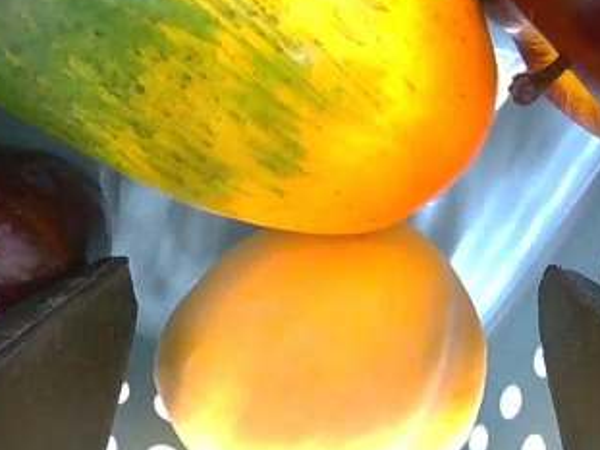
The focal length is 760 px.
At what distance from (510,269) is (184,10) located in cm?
12.3

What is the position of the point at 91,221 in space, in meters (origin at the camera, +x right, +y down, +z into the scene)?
(-0.038, -0.001, 0.143)

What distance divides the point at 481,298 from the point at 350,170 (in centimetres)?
9.7

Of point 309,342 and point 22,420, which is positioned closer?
point 22,420

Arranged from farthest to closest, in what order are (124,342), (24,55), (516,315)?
(516,315), (124,342), (24,55)

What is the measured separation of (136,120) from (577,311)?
0.07m

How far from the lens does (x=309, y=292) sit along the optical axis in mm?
129

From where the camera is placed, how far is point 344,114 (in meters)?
0.10

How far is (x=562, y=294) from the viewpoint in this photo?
0.13 m

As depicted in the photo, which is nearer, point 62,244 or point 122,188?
point 62,244

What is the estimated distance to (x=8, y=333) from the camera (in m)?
0.10

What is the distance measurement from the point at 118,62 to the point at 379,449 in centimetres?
7.5

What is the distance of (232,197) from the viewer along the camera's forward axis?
4.47 inches

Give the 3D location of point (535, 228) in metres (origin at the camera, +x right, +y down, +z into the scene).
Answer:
(0.057, 0.001, 0.181)

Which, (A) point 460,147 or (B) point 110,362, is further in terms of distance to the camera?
(B) point 110,362

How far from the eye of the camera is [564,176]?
6.87 inches

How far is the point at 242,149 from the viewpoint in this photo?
0.10 metres

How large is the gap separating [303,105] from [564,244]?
10.7cm

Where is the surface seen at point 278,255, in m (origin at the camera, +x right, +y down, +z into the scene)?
(-0.004, 0.005, 0.134)

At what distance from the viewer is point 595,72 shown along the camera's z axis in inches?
4.03

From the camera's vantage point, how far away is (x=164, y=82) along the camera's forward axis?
0.322 feet

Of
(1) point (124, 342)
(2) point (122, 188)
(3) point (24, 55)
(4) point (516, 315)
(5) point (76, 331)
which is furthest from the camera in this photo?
(4) point (516, 315)
